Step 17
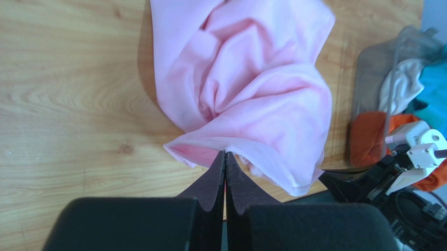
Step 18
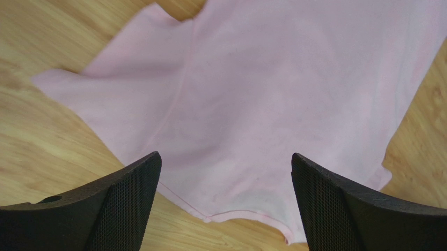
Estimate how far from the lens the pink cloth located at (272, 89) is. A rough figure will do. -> Approximately 13 inches.
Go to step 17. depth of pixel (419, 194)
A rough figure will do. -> Approximately 11 inches.
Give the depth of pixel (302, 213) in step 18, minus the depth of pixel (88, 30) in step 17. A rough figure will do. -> -4 inches.
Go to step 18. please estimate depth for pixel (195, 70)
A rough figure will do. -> Approximately 11 inches.
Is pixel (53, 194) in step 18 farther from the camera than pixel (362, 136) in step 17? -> No.
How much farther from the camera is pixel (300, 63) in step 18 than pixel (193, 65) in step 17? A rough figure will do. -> 3 inches.
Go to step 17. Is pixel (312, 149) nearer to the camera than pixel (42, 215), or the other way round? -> Pixel (42, 215).
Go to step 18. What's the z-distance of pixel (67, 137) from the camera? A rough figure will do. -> Approximately 9 inches.
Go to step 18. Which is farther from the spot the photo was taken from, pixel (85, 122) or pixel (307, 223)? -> Pixel (85, 122).
